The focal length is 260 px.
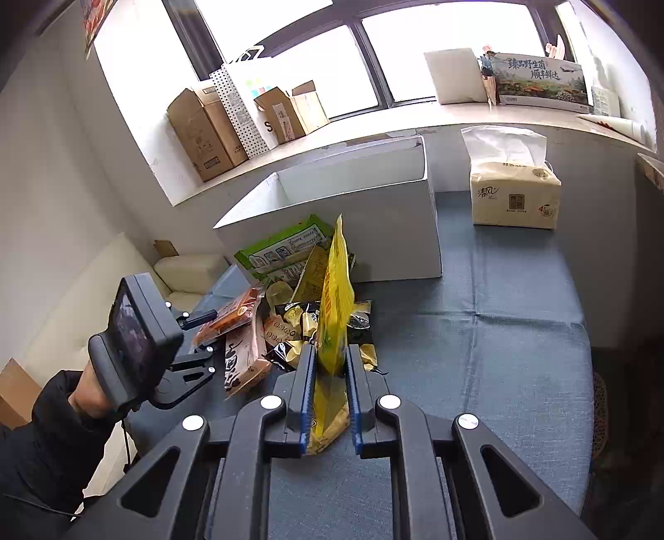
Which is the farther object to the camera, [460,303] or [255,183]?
[255,183]

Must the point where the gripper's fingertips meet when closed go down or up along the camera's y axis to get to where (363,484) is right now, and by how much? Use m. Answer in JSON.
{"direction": "down", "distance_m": 0.113}

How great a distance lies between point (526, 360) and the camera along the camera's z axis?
166 millimetres

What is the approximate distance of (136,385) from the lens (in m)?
0.17

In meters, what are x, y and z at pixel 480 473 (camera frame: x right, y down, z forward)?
(0.037, 0.045, 0.041)

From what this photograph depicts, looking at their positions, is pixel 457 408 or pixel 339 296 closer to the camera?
pixel 339 296

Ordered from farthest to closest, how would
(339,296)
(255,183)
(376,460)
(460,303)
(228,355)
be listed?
(255,183) → (228,355) → (460,303) → (376,460) → (339,296)

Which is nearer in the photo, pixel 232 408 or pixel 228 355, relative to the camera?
pixel 232 408

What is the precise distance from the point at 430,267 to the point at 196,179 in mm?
1036

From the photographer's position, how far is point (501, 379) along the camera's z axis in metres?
0.17

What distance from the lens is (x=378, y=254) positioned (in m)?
0.28

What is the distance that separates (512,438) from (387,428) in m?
0.15

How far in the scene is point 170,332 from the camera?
175 millimetres

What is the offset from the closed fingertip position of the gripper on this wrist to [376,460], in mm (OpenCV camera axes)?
(37, 98, 33)

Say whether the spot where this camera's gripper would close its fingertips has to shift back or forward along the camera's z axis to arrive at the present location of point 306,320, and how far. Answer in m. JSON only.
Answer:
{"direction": "forward", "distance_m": 0.094}

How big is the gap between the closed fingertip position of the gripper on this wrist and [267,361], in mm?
115

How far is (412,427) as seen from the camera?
6.2cm

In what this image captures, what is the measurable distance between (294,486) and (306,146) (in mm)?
639

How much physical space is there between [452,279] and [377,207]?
121 mm

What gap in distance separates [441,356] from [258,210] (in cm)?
36.6

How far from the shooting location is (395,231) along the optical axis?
0.830ft

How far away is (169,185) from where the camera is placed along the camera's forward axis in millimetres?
819

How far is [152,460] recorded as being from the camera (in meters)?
0.04

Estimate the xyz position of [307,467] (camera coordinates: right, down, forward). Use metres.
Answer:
(-0.017, 0.151, 0.174)

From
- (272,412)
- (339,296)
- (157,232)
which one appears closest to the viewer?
(272,412)

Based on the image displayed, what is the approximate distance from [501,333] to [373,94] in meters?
0.99

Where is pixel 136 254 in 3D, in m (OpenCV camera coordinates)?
(-1.027, -0.175, 1.088)
